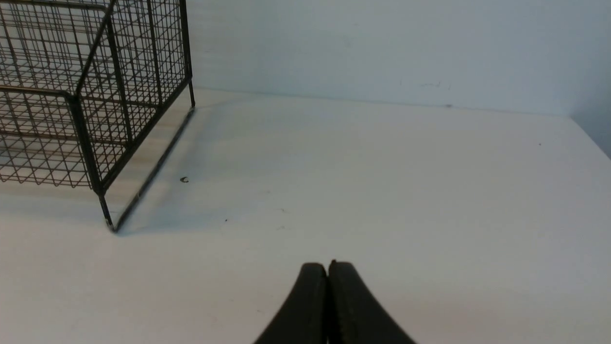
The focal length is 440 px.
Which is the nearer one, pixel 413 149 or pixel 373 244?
pixel 373 244

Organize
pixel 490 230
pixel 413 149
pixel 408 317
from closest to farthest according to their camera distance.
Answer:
pixel 408 317 → pixel 490 230 → pixel 413 149

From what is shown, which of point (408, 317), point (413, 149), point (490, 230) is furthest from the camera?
point (413, 149)

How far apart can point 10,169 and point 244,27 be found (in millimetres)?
317

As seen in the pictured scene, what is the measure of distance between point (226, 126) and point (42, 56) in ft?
0.908

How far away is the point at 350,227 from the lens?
397mm

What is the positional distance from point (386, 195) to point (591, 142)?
30.5 cm

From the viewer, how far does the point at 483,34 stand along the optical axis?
557mm

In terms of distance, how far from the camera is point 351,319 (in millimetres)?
84

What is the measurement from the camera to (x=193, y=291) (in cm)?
32.8

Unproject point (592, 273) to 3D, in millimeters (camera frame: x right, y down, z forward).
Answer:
(238, 84, 360)

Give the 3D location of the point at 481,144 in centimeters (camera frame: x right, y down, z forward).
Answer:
(21.4, -3.4, 53.5)

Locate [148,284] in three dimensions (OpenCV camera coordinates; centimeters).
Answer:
(-11.8, 8.4, 33.2)

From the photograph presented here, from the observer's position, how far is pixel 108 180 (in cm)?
36.5

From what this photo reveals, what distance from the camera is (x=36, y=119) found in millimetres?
501

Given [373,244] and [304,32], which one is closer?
[373,244]

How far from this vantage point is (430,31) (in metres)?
0.562

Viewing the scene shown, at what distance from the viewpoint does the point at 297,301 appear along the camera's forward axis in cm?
9.3

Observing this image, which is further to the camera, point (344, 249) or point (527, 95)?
point (527, 95)

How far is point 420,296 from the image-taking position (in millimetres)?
332

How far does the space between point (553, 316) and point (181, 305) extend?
271mm

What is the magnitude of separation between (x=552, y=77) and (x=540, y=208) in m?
0.238

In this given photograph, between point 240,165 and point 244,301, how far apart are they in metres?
0.187
